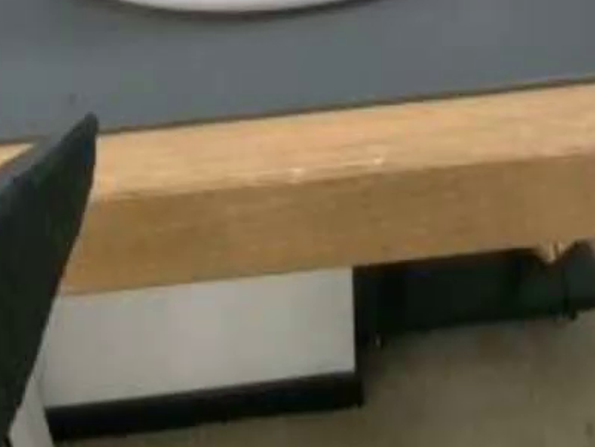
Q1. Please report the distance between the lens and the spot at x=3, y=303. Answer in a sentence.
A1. The distance between the lens and the spot at x=3, y=303 is 95mm.

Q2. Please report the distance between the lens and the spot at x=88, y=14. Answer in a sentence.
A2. The distance between the lens and the spot at x=88, y=14 is 249mm.

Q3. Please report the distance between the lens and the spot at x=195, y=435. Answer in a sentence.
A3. The distance between the lens and the spot at x=195, y=435 is 1154mm.

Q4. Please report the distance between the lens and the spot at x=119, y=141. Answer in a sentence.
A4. The distance between the lens and the spot at x=119, y=141 is 195mm.

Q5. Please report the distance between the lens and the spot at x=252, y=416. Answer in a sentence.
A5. The distance between the lens and the spot at x=252, y=416 is 1166mm.

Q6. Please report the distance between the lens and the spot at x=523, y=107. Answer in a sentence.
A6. The distance between the lens and the spot at x=523, y=107 is 191mm.

